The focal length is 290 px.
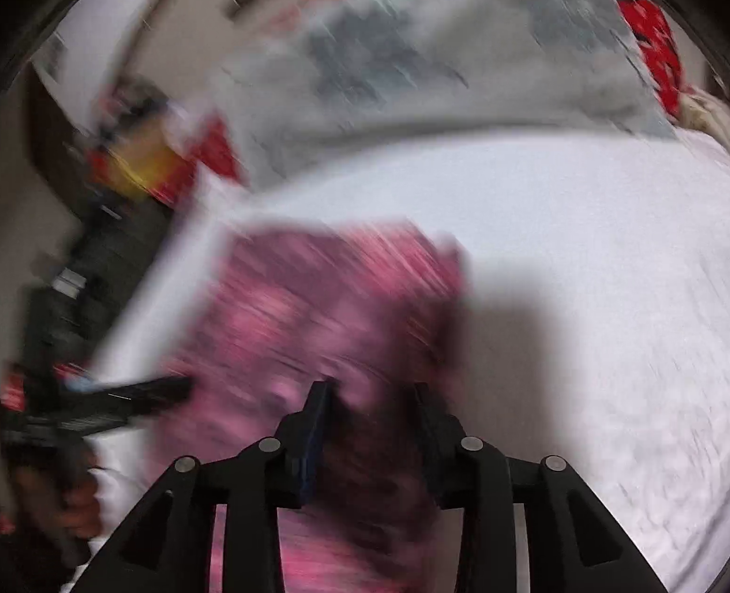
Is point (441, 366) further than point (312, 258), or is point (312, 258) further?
point (312, 258)

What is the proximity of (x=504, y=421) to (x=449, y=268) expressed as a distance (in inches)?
3.46

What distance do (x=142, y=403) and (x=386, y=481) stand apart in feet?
0.494

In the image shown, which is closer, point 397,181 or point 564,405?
point 564,405

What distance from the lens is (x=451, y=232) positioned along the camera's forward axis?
0.629 feet

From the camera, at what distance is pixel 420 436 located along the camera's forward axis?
0.091 m

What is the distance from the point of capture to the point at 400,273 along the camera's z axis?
0.471 feet

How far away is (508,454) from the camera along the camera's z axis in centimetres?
9.8

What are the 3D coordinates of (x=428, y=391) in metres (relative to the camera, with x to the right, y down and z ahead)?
(0.025, 0.037, 0.106)

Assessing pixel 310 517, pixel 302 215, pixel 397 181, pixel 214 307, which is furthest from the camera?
pixel 302 215

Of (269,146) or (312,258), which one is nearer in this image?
(312,258)

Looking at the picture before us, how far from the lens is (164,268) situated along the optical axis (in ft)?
1.711

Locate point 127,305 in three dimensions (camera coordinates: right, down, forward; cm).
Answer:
(-53.9, 1.0, 49.2)

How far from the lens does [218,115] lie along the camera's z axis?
1.757 feet

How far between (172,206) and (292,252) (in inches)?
33.62

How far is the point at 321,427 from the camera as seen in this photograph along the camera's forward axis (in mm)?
91

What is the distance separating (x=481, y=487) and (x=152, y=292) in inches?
24.20

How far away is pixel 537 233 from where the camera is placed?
15.8cm

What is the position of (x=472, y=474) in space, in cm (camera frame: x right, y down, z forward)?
(2.9, 4.8, 6.4)

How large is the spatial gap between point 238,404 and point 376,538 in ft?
0.296

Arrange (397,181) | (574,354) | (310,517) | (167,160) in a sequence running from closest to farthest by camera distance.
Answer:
(310,517)
(574,354)
(397,181)
(167,160)

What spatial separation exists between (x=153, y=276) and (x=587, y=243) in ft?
2.462

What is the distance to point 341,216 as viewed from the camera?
0.892 feet
